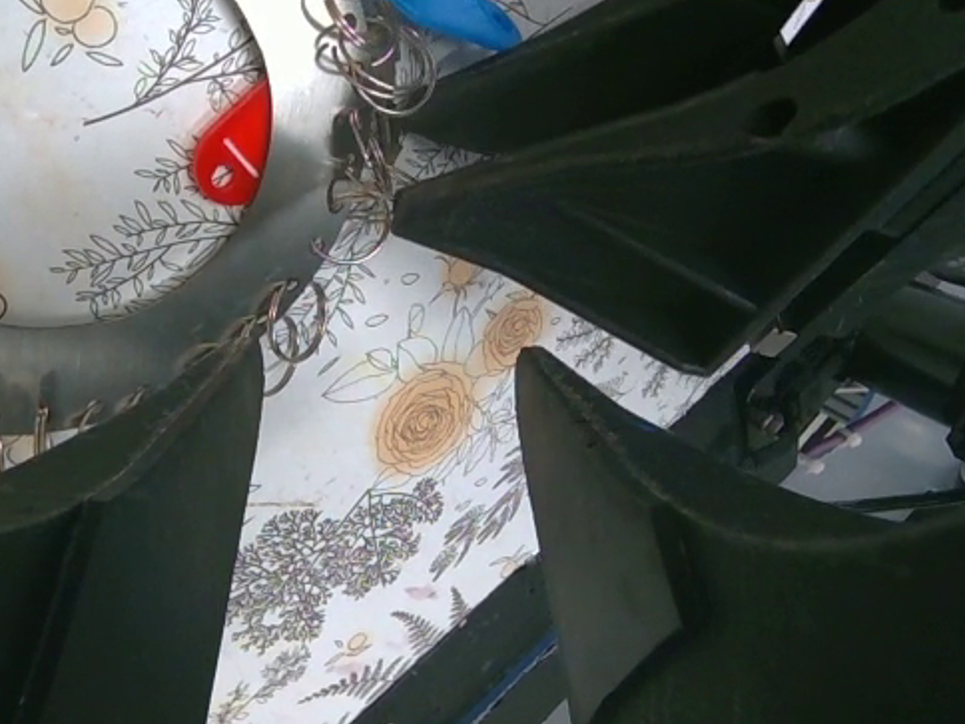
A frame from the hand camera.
Prompt: If a reach ended at the blue key at pixel <451, 8> instead of the red key at pixel <238, 138>, which way must the arm go to fix it, right or left?
Response: Left.

Prompt: In a swap of the red key at pixel <238, 138> and the blue key at pixel <451, 8>, is the red key at pixel <238, 138>'s trip across the image toward the right or left?
Response: Right.

Prompt: With y pointing up, when moving the mouse from the red key at pixel <238, 138> to the blue key at pixel <451, 8>, is the vertical offset positive or negative?
Response: Positive.

